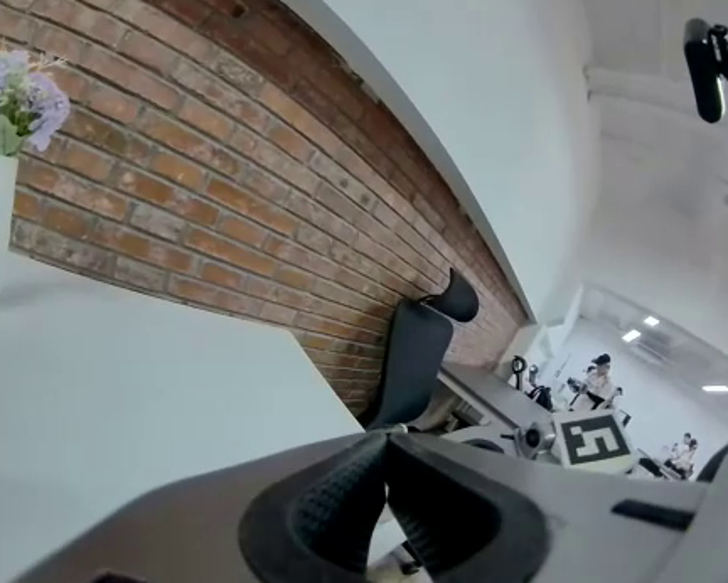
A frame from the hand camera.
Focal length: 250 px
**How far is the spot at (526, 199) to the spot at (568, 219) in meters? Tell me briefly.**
About 1.07 m.

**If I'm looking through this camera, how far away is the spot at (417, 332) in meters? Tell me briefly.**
Looks like 0.96 m.

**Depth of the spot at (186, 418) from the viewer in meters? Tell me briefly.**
0.29 m or so.

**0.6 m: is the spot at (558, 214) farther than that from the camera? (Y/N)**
Y

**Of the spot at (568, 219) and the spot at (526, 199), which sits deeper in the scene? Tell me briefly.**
The spot at (568, 219), by depth.

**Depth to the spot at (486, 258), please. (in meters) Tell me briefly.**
1.35 m.

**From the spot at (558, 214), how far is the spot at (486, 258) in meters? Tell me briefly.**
Straight line: 0.78 m.

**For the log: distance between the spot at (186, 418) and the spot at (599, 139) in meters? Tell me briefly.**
Estimated: 3.10 m.

